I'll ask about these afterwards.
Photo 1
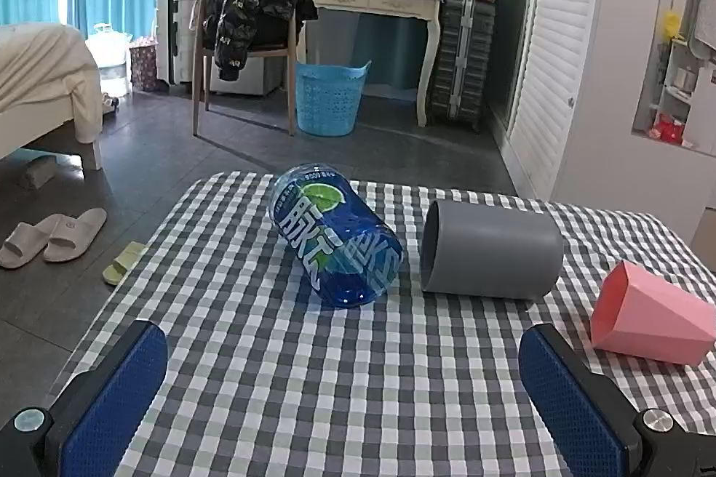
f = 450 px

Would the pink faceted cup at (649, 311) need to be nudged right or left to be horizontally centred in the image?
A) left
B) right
A
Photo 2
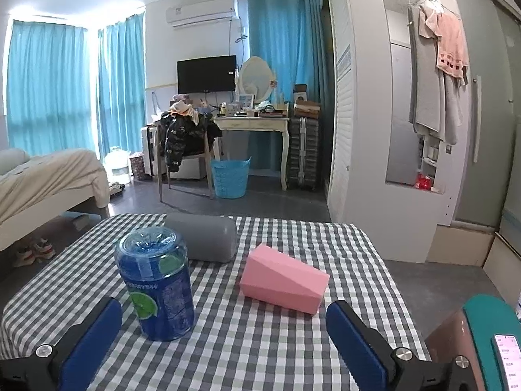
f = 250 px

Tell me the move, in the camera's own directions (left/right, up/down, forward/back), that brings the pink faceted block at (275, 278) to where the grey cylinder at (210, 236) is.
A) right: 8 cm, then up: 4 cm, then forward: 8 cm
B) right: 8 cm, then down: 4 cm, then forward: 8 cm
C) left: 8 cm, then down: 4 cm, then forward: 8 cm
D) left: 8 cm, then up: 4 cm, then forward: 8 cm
D
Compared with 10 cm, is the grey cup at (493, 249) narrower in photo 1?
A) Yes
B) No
A
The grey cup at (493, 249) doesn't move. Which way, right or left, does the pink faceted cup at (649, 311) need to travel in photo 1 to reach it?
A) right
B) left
B
